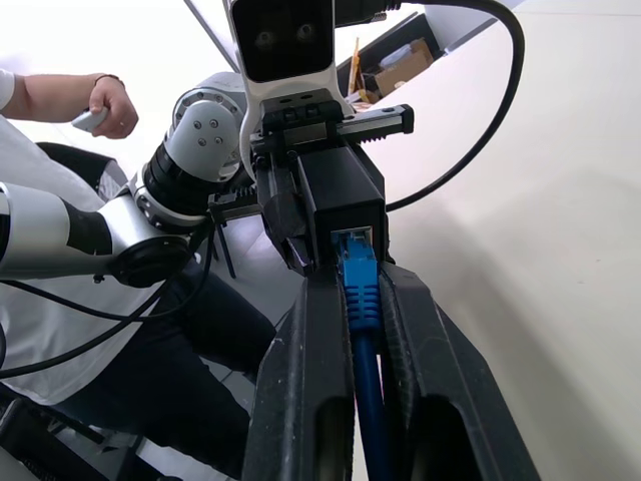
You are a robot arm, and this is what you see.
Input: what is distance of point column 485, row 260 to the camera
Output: Its depth is about 11.0 in.
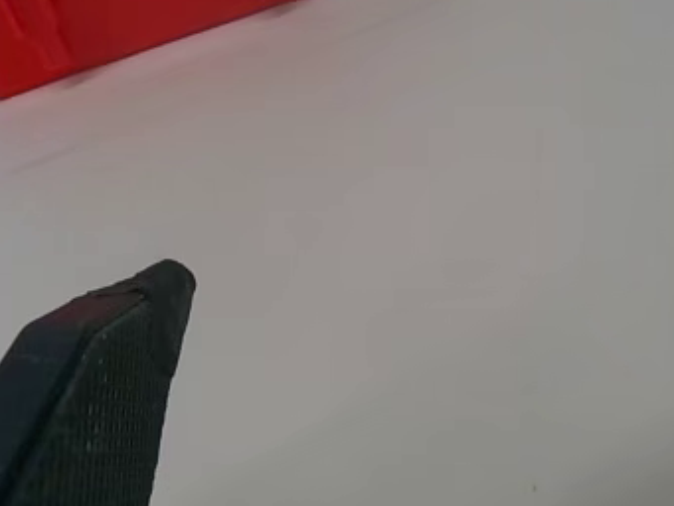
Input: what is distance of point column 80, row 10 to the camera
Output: Its depth is about 12.6 in.
